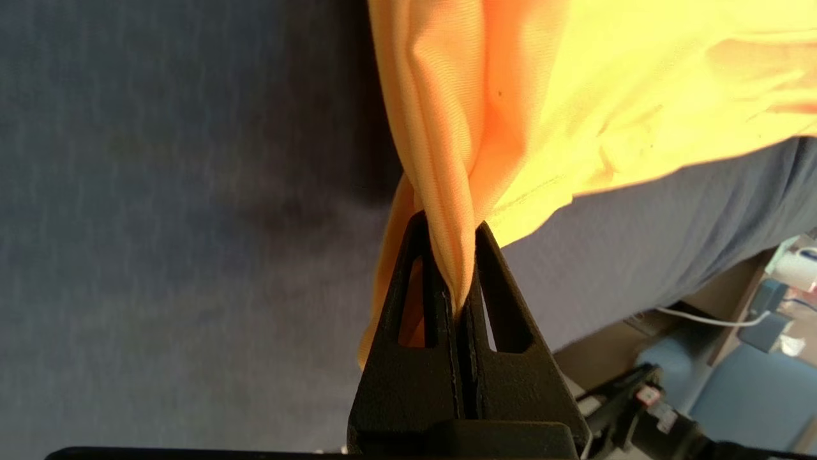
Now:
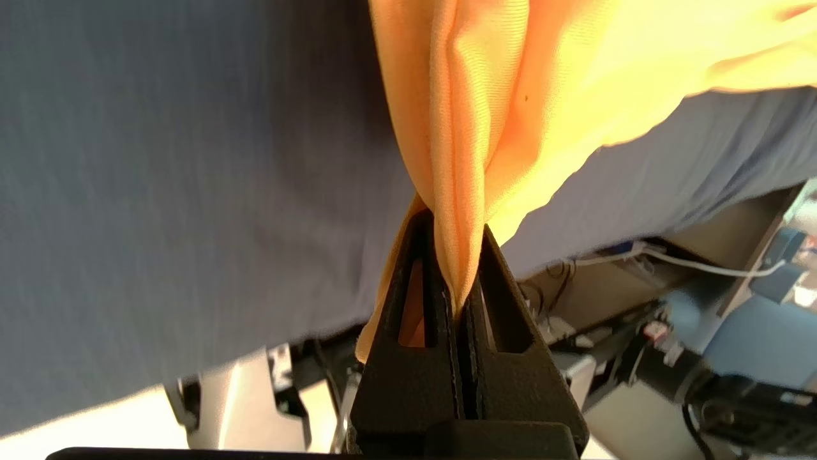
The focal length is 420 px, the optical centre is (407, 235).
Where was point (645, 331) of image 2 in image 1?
[638, 396]
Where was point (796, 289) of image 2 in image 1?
[783, 338]
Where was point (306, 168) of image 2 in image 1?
[340, 342]
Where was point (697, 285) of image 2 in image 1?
[687, 332]
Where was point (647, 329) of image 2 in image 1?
[640, 395]
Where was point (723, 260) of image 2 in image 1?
[711, 309]
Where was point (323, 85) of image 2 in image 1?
[360, 281]
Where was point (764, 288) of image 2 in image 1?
[752, 338]
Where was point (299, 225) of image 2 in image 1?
[330, 384]
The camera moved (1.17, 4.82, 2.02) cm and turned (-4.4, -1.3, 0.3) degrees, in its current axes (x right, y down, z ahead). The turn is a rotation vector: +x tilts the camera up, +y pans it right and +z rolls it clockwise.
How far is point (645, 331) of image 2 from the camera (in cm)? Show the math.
In image 1: (638, 396)
Lens distortion: small
Corrected for the turn = (638, 396) rotated by (4.4, 1.3, -0.3) degrees = (645, 361)
Shift in y = 361 - 331 = 30 px
Pixels from centre = 361 - 235 = 126 px
Depth = (focal length × move down - pixels from centre × move ahead) / shift = (420 × 4.82 - 126 × 2.02) / 30 = (2024.4 - 254.52) / 30 = 1769.88 / 30 = 59.0 cm
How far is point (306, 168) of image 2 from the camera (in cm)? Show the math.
In image 1: (340, 342)
Lens distortion: small
Corrected for the turn = (340, 342) rotated by (4.4, 1.3, -0.3) degrees = (351, 308)
Shift in y = 308 - 168 = 140 px
Pixels from centre = 308 - 235 = 73 px
Depth = (focal length × move down - pixels from centre × move ahead) / shift = (420 × 4.82 - 73 × 2.02) / 140 = (2024.4 - 147.46) / 140 = 1876.94 / 140 = 13.4 cm
